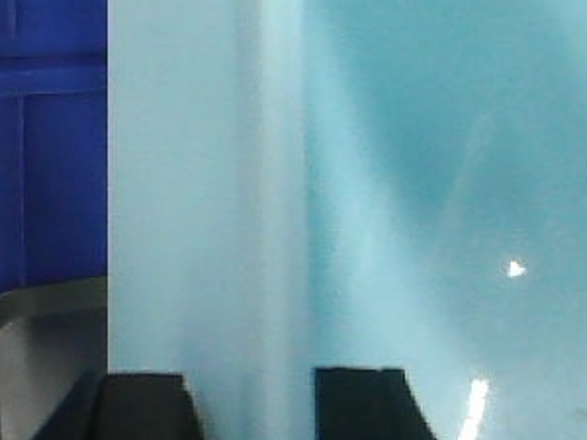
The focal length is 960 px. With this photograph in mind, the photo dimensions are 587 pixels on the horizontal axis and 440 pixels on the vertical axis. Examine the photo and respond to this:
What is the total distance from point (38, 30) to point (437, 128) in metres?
0.315

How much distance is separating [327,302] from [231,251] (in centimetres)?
11.0

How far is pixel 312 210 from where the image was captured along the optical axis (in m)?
0.226

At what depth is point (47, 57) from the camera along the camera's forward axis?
0.498 meters

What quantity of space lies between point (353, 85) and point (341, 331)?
0.058 meters

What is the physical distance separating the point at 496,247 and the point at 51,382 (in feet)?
1.265

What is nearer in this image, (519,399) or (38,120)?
(519,399)

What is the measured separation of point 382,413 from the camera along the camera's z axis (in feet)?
0.337

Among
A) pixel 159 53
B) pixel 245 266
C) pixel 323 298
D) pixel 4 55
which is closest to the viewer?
pixel 245 266

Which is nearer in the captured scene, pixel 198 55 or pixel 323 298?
pixel 198 55

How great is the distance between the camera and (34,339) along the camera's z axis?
0.575 metres

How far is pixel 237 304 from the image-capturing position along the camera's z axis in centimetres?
11.1

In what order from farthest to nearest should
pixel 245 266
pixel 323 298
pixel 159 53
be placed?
pixel 323 298 > pixel 159 53 > pixel 245 266

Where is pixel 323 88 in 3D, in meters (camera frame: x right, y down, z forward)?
(0.007, -0.032, 0.231)

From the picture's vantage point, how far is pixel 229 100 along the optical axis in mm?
123

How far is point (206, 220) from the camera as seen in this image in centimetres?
13.2

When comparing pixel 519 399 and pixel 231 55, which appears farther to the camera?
pixel 519 399

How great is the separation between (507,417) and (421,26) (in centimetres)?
9.4

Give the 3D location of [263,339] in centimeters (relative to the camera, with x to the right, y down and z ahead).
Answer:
(-0.3, 1.2, 10.0)

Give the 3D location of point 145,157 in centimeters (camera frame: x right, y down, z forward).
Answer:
(-2.8, -1.2, 18.1)

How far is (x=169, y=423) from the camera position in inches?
4.17

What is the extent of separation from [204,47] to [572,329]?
132 mm

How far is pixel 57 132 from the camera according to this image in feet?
1.719
